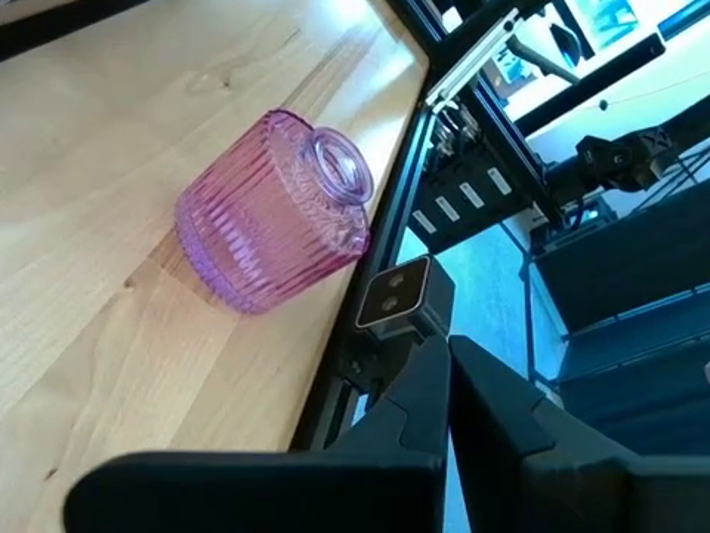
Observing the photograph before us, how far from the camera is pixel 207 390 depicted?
0.202m

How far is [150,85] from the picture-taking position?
0.804 feet

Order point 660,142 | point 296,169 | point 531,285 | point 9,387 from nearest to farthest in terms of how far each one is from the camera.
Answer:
point 9,387, point 296,169, point 660,142, point 531,285

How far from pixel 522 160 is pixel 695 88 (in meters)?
2.581

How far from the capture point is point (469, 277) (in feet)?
7.678

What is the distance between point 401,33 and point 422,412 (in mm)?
563

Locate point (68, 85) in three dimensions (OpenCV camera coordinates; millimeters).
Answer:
(-120, -76, 213)

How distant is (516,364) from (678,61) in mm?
1911

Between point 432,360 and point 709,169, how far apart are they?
3755 mm

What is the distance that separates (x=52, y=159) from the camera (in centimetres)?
19.5

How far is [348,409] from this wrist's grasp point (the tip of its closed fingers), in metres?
0.151

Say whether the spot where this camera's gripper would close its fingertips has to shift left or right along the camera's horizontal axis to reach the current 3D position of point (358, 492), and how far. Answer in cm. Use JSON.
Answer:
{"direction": "left", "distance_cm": 2.0}

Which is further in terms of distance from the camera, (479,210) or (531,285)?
(531,285)

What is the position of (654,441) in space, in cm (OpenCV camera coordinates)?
(137.6, 80.7, 206.0)

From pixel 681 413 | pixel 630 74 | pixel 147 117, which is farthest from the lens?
pixel 630 74

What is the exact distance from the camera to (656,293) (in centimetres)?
268.1

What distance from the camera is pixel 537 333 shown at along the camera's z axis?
8.943ft

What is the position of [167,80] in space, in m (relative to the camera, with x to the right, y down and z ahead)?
(-0.095, -0.095, 0.255)

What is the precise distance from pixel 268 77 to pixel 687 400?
8.111 ft

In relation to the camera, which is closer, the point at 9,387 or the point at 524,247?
the point at 9,387

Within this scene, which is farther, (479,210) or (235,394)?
(479,210)

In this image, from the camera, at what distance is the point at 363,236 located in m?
0.201

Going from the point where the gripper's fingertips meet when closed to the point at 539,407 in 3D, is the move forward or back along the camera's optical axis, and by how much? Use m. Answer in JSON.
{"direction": "back", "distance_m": 0.040}

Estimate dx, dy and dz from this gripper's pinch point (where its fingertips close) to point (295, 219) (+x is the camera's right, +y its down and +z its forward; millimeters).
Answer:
(-43, -38, 80)

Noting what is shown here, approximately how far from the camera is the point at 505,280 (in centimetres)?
267.2

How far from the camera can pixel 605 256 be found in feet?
9.276

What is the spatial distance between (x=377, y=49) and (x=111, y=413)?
0.421 metres
